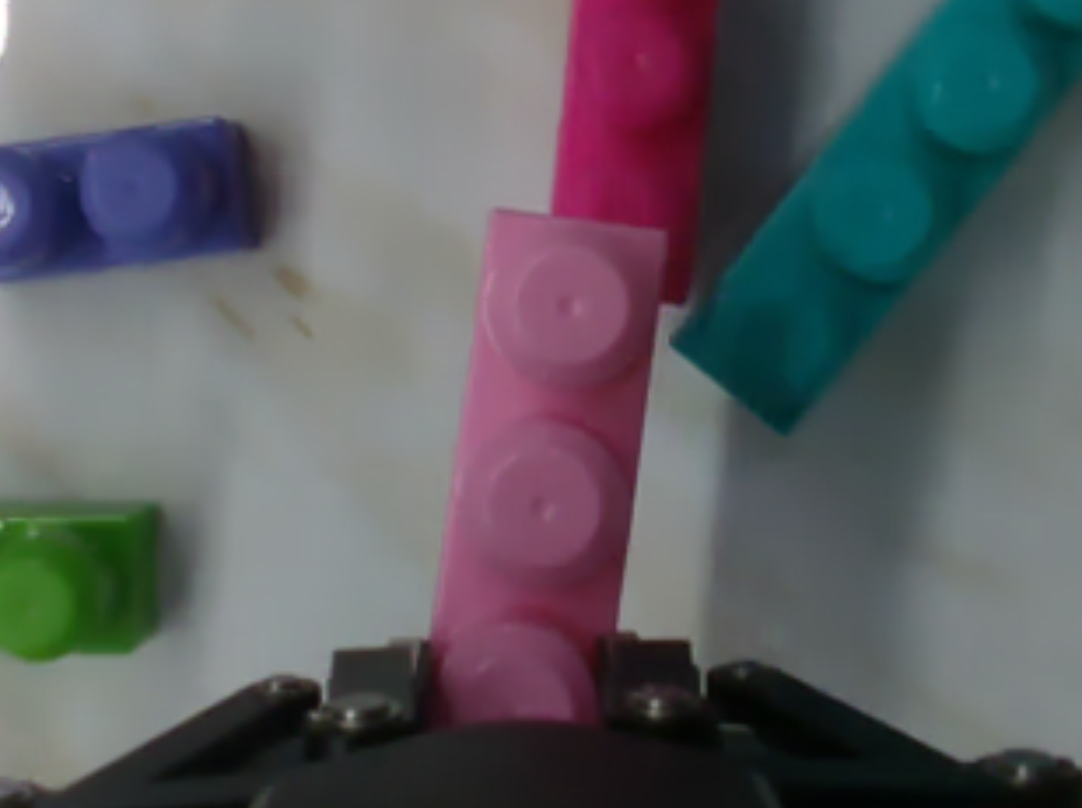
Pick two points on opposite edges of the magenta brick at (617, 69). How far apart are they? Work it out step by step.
Real size ≈ 2.8 cm
Opposite edges: (568, 65), (707, 78)
Size in the image = sqrt((707 - 568)^2 + (78 - 65)^2) = 140 px
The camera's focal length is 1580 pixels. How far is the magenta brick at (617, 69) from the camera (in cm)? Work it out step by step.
Depth = focal length * real size / size in the image = 1580 * 2.8 / 140 = 31.6 cm
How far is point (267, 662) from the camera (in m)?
0.37
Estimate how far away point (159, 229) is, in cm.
33.8
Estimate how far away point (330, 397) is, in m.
0.37
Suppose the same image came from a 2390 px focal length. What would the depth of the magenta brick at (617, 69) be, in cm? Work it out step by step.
Depth = focal length * real size / size in the image = 2390 * 2.8 / 140 = 47.8 cm
